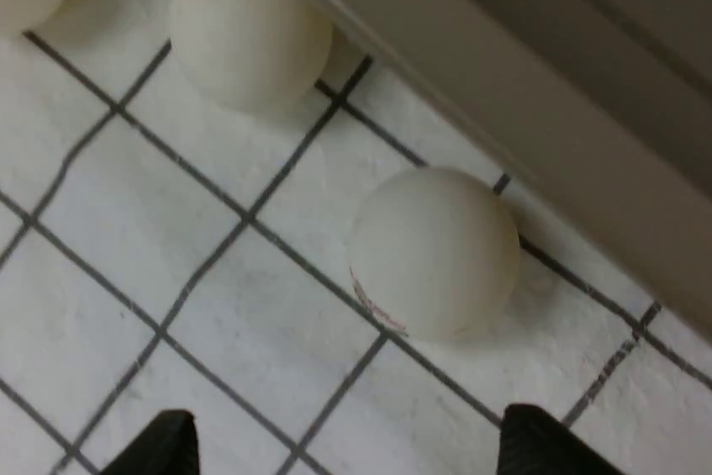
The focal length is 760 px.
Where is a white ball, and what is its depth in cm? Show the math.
Location: (432, 243)
Opposite edges: (352, 231), (516, 276)
Size in the image = sqrt((516 - 352)^2 + (276 - 231)^2) = 170 px
True size: about 3.9 cm
Depth = focal length * true size / size in the image = 760 * 3.9 / 170 = 17.4 cm
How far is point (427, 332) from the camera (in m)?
0.17
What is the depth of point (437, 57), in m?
0.11
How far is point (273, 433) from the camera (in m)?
0.20
